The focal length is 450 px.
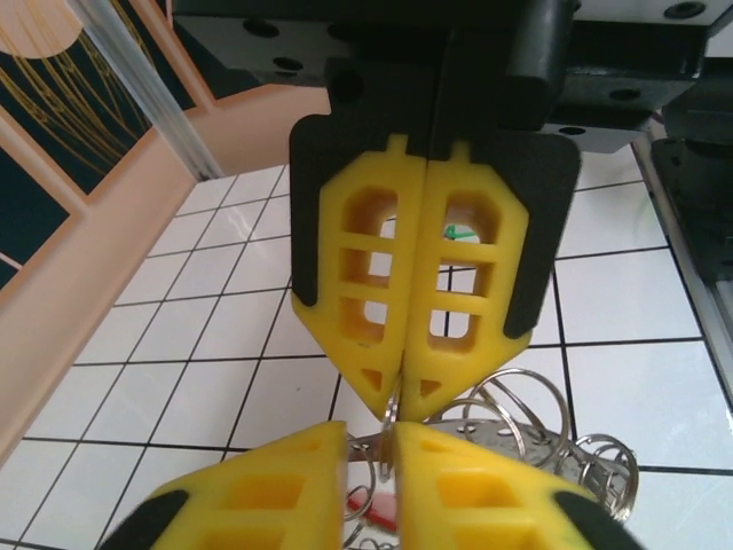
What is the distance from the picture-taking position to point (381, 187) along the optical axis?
8.7cm

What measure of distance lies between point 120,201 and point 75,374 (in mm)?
299

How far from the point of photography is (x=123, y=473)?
44.3 cm

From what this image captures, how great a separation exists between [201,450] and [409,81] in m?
0.434

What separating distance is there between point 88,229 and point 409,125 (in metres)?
0.736

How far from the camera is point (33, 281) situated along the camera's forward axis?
601mm

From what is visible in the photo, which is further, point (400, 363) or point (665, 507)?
point (665, 507)

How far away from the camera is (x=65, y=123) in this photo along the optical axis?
664 millimetres

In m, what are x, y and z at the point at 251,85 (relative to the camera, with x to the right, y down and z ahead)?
(-0.193, -0.328, 0.770)

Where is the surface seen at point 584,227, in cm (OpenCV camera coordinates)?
(22.1, -5.0, 45.3)

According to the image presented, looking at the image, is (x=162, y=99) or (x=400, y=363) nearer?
(x=400, y=363)

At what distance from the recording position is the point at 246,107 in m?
0.802

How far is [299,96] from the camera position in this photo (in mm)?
766

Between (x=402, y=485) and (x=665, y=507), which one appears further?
(x=665, y=507)

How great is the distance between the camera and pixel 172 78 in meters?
0.786

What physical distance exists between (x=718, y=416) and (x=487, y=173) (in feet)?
1.075

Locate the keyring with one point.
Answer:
(393, 419)

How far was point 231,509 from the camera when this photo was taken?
0.202ft
